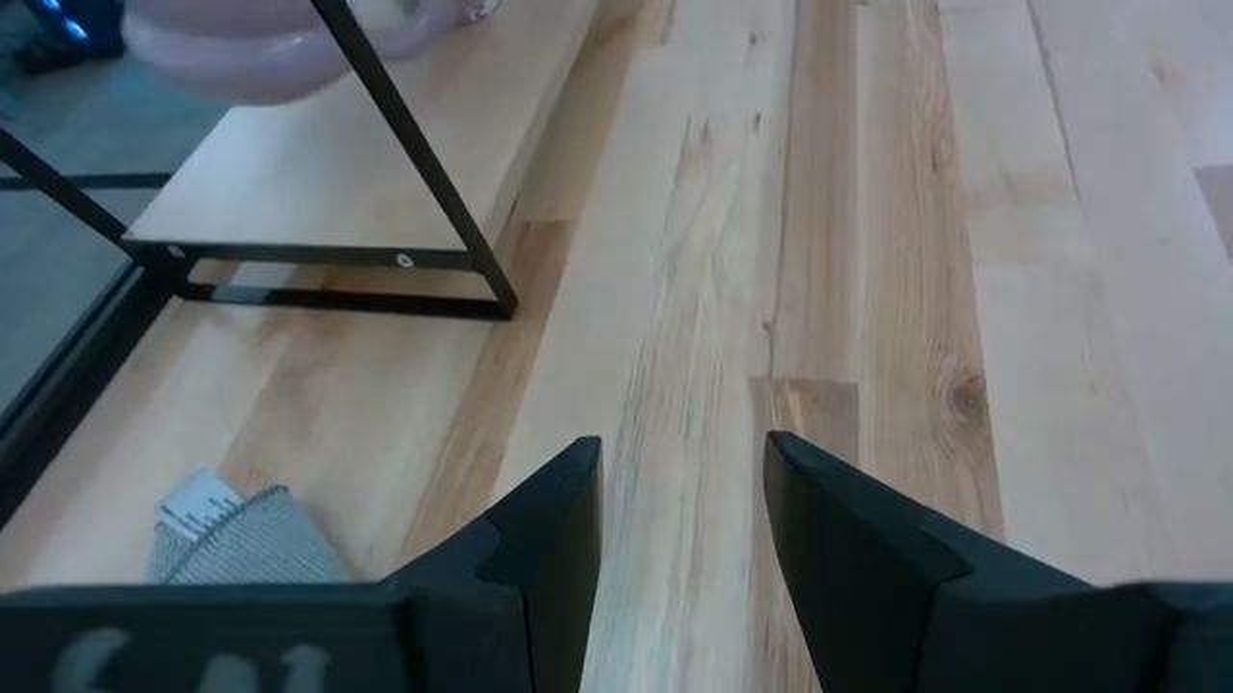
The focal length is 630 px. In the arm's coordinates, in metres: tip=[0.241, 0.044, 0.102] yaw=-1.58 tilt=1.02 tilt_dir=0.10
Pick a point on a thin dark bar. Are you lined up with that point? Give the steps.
Thin dark bar: pixel (447, 191)
Where the gripper would land, going straight down: (719, 626)
Error right in the image: about -0.080 m
Error up in the image: about 0.132 m
Image right, in the arm's axes = (cos(yaw), sin(yaw)) = (cos(-1.58), sin(-1.58)) = (-0.009, -1.000)
Image up, in the arm's axes = (-sin(yaw), cos(yaw)) = (1.000, -0.009)
Move = error right * image right + error up * image up = -0.080 * (-0.009, -1.000) + 0.132 * (1.000, -0.009) = (0.133, 0.079) m
New position = tip + move = (0.241, 0.044) + (0.133, 0.079) = (0.374, 0.123) m
Distance to move = sqrt(0.133^2 + 0.079^2) = 0.155 m
Lined up (within 0.02 m)? 0.155 >= 0.02, so no
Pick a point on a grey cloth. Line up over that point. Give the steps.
Grey cloth: pixel (262, 545)
Where the gripper would land, going straight down: (719, 626)
Error right in the image: about -0.150 m
Error up in the image: about 0.026 m
Image right, in the arm's axes = (cos(yaw), sin(yaw)) = (cos(-1.58), sin(-1.58)) = (-0.009, -1.000)
Image up, in the arm's axes = (-sin(yaw), cos(yaw)) = (1.000, -0.009)
Move = error right * image right + error up * image up = -0.150 * (-0.009, -1.000) + 0.026 * (1.000, -0.009) = (0.027, 0.150) m
New position = tip + move = (0.241, 0.044) + (0.027, 0.150) = (0.268, 0.194) m
Distance to move = sqrt(0.027^2 + 0.150^2) = 0.152 m
Lined up before moving (within 0.02 m)? 0.152 >= 0.02, so no
